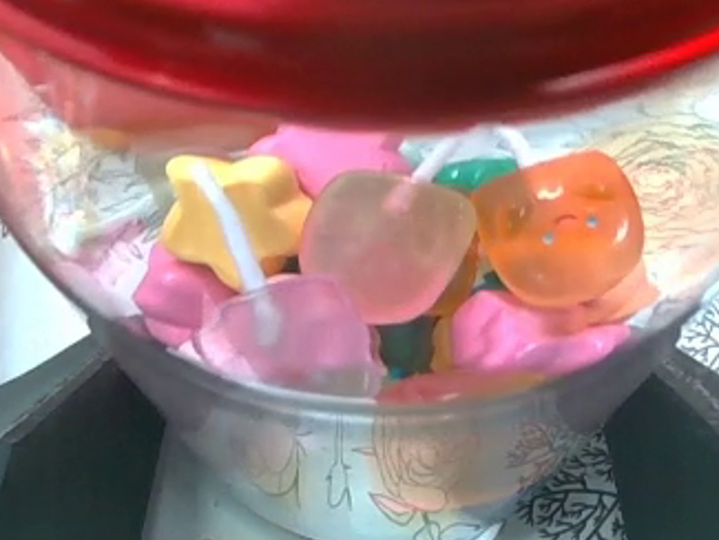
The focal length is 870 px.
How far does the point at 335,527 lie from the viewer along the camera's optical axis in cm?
10.8

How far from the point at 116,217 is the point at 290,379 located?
1.9 cm

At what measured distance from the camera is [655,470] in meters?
0.12

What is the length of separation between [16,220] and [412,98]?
3.9 cm

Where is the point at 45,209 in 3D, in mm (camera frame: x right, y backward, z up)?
(-24, -68, 5)

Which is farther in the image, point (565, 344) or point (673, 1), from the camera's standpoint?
point (565, 344)

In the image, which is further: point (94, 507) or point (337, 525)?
point (337, 525)

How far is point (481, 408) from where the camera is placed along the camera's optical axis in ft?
0.25

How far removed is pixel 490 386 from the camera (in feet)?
0.24

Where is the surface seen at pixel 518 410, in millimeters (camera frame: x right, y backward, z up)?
(14, -77, -12)

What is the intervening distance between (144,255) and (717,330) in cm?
12.2

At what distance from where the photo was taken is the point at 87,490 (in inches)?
4.44

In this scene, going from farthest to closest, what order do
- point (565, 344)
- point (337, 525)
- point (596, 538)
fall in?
point (337, 525)
point (565, 344)
point (596, 538)

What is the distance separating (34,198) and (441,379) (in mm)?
35

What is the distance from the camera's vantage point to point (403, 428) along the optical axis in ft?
0.26

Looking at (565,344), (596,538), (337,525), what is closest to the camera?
(596,538)

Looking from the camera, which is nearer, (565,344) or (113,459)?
(565,344)

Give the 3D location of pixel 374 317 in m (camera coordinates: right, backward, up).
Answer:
(0.001, -0.067, -0.004)

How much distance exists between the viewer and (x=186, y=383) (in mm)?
76

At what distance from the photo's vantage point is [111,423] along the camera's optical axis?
12.1cm

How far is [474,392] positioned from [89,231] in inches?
1.33

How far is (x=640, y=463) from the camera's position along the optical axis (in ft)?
0.41
